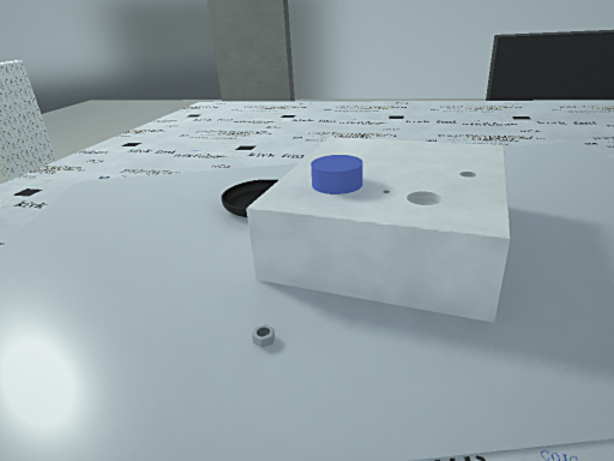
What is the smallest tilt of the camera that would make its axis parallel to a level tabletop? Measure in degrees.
28
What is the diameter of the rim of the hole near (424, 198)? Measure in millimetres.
25
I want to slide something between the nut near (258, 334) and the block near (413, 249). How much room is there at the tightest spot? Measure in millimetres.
53
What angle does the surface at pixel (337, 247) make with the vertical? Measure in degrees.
0
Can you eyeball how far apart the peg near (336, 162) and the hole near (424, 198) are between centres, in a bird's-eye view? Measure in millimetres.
70
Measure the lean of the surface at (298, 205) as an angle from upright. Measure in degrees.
90
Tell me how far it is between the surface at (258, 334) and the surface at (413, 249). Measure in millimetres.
114
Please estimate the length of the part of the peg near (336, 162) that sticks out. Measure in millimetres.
18
